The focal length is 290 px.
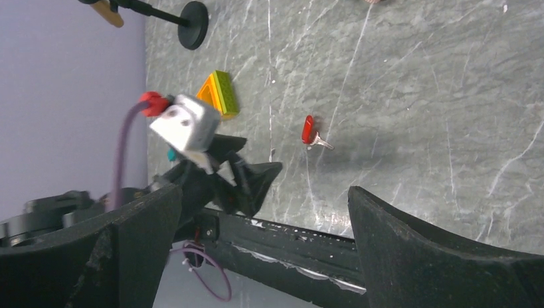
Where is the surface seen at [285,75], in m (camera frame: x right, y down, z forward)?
(0.024, -0.137, 0.502)

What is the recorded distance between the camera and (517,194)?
0.976 ft

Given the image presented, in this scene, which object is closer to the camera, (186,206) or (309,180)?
(186,206)

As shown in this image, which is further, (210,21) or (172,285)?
(172,285)

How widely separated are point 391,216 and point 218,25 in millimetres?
630

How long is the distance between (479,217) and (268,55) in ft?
1.338

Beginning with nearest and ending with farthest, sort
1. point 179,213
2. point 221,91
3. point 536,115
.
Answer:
point 179,213 < point 536,115 < point 221,91

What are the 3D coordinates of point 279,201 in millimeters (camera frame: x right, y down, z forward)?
(14, 85, 519)

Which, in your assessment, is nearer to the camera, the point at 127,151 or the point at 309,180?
the point at 309,180

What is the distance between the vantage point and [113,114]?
835 millimetres

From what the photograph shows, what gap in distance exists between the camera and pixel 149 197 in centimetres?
11.6

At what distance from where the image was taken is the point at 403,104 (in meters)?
0.372

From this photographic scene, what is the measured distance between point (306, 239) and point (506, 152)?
0.979 feet

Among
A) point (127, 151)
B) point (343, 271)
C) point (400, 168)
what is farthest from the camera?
point (127, 151)

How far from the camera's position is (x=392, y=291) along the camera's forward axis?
91 mm

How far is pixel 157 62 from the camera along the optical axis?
0.814 meters

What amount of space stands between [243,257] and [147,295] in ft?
1.626

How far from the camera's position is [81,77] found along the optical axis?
0.775 m

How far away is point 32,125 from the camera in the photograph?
2.295 feet

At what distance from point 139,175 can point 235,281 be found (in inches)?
19.00

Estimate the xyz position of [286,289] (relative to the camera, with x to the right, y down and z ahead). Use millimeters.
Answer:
(26, 237, 506)

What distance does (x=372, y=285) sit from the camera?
10.8 centimetres

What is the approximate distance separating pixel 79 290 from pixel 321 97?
16.61 inches
